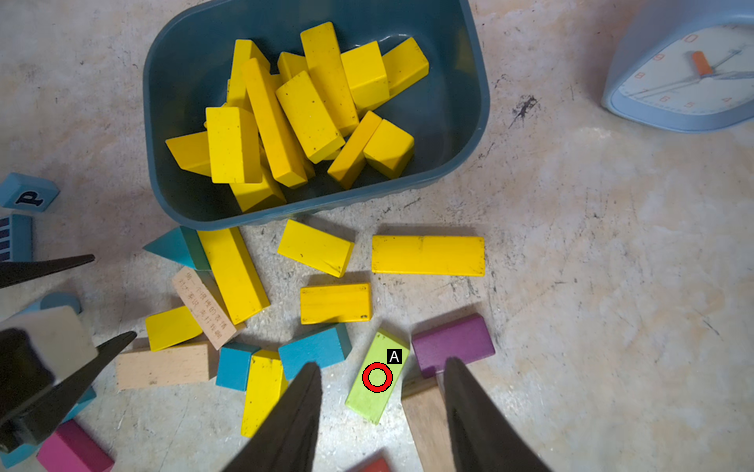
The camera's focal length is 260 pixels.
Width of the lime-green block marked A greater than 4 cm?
No.

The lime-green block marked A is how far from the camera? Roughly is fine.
Looks like 21 cm.

